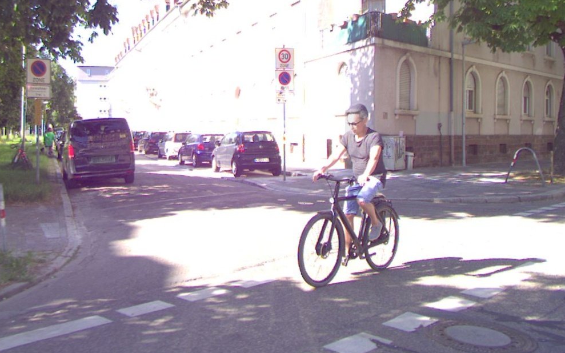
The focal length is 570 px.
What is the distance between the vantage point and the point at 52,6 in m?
9.29

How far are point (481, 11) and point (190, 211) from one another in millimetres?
9880

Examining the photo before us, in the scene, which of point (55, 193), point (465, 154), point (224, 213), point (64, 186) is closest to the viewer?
point (224, 213)

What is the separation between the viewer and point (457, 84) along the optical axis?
22.8m

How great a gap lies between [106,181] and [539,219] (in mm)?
10646

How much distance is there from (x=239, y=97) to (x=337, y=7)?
1047 centimetres

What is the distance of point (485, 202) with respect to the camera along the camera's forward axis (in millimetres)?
13276

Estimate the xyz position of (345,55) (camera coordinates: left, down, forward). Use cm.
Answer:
(-216, -405, 2011)

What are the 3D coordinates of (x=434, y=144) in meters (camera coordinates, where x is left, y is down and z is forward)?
(-5.34, -1.13, 21.59)

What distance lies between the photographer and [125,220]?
9.57m

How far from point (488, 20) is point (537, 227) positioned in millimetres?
7126

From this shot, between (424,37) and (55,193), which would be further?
(424,37)

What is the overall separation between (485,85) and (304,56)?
7.48 m

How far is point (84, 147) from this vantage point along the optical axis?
47.5ft

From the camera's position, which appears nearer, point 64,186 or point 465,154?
point 64,186

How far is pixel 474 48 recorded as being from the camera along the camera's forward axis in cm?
2386

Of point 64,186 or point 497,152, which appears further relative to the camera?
point 497,152

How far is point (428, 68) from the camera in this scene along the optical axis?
68.6 ft

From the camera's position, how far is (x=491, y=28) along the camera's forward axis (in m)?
15.2

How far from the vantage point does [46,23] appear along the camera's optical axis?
10315mm

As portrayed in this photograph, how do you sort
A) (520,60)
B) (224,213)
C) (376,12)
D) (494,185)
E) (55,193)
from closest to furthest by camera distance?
1. (224,213)
2. (55,193)
3. (494,185)
4. (376,12)
5. (520,60)

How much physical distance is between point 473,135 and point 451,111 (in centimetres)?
207

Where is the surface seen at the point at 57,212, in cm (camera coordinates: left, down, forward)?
(418, 67, 1015)
